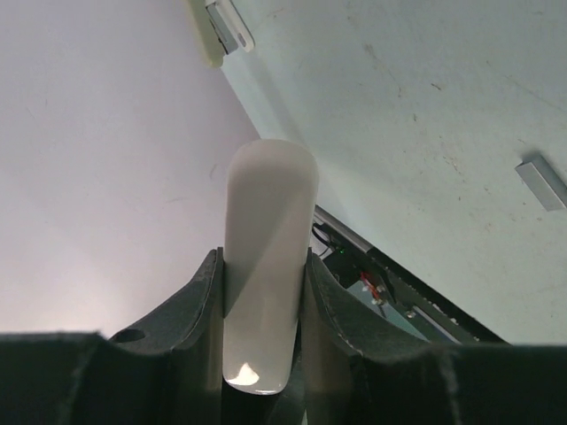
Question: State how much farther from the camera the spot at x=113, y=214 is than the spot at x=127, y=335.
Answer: 71 cm

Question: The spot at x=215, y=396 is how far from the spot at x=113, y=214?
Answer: 78 cm

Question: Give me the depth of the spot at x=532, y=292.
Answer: 25 cm

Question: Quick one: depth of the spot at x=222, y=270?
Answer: 12 cm

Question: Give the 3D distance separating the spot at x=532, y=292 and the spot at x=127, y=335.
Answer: 27 cm

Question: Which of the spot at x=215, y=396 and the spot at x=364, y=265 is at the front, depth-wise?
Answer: the spot at x=215, y=396

